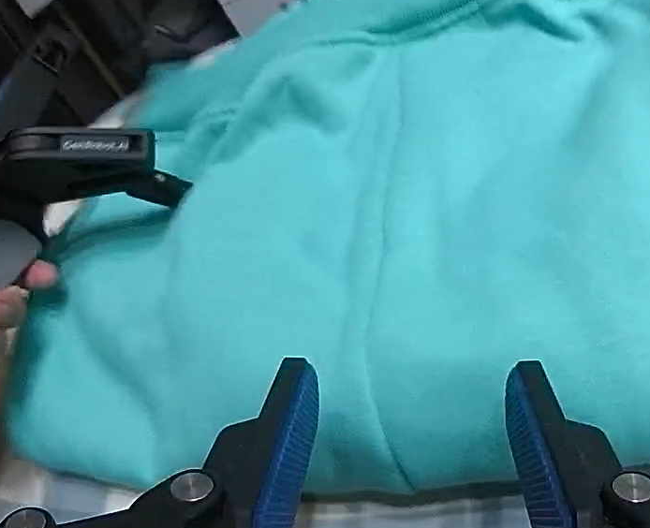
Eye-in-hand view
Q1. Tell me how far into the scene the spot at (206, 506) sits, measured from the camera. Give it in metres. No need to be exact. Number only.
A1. 0.08

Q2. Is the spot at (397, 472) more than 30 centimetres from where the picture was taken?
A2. no

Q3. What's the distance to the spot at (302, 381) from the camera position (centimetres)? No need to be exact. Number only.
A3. 12

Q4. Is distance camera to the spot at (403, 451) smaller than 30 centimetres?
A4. yes

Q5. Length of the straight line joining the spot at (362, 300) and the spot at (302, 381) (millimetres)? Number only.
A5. 69

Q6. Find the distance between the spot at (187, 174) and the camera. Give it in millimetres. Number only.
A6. 282

